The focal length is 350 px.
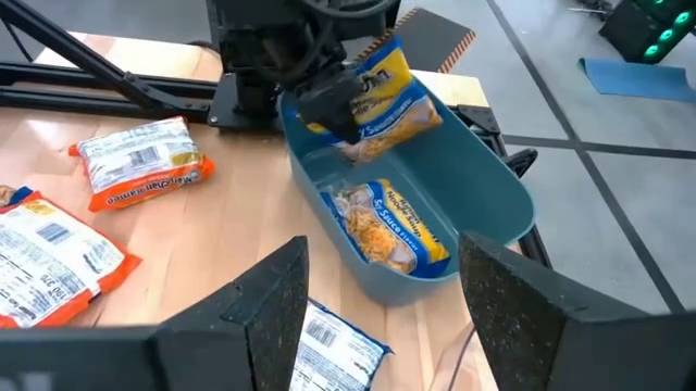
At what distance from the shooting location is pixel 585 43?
3.029 m

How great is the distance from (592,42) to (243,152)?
367.6 cm

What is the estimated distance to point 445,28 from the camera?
276.1 centimetres

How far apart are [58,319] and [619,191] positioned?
2375mm

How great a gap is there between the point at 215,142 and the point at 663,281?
2003 millimetres

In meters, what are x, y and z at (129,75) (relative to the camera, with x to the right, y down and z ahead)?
(-0.286, -0.157, 0.461)

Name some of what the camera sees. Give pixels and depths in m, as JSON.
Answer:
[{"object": "blue-yellow Maruchan packet", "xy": [383, 91], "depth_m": 0.366}]

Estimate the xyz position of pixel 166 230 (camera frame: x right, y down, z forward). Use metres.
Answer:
(-0.206, 0.042, 0.404)

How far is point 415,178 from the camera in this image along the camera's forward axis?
0.509 m

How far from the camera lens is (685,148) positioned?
225.1cm

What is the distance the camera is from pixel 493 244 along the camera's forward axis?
0.312 feet

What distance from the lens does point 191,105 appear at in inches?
19.91

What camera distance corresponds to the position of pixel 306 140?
0.473m

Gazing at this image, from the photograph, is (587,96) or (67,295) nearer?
(67,295)

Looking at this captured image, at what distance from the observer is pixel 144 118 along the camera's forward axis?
19.75 inches

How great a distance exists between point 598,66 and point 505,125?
1.355m

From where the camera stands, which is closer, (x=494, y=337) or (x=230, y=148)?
(x=494, y=337)

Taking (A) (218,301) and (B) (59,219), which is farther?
(B) (59,219)
